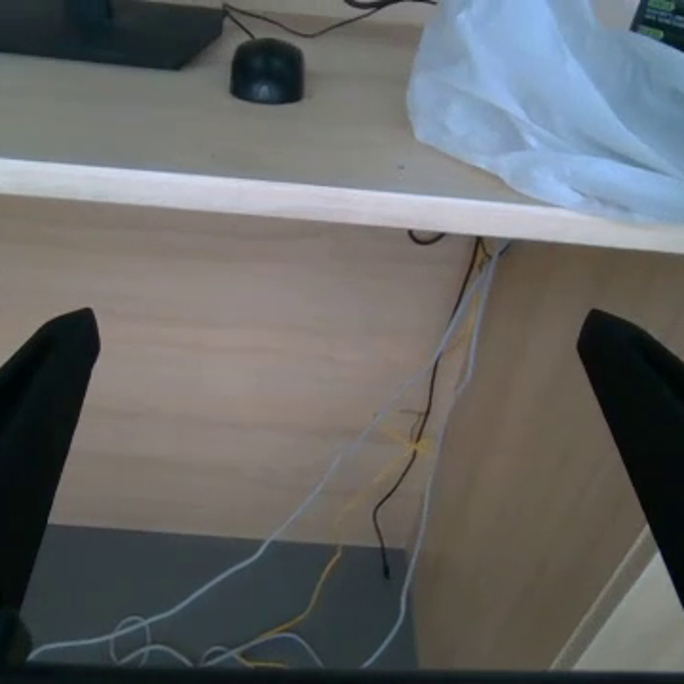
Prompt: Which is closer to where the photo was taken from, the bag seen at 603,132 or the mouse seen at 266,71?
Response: bag

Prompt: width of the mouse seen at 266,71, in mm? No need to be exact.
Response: 49

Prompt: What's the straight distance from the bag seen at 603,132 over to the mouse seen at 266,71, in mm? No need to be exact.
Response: 215

